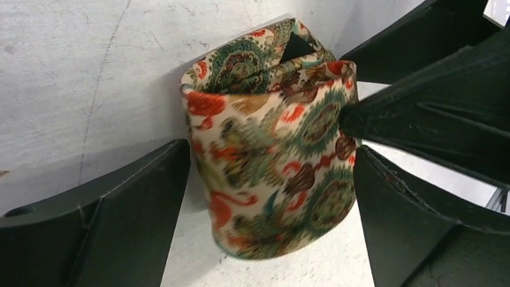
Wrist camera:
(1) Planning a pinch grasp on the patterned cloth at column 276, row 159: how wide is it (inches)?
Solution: 2.4
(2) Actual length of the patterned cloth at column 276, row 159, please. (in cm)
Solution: 10.1
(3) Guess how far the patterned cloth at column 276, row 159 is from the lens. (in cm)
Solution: 13.5
